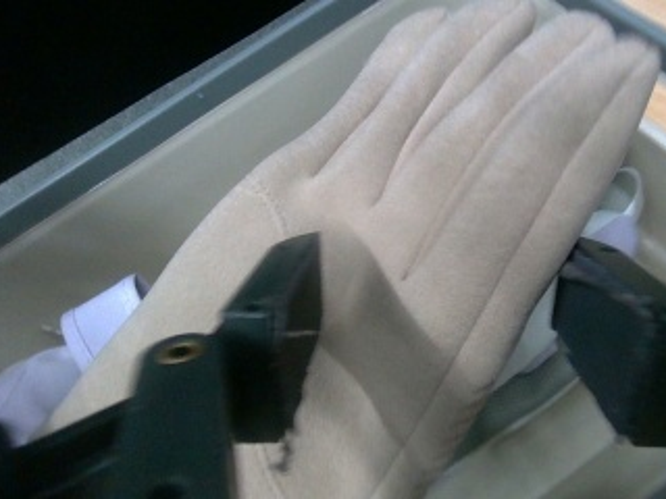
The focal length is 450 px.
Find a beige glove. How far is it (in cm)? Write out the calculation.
Location: (446, 177)
Opposite edges: (260, 167), (508, 352)
Size in the image = √((508 - 260)² + (352 - 167)²) = 309 px
Physical size ≈ 6.7 cm
Depth = focal length × physical size / size in the image = 450 × 6.7 / 309 = 9.8 cm
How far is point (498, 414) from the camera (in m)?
0.157
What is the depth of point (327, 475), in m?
0.090
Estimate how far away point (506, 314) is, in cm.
8.6
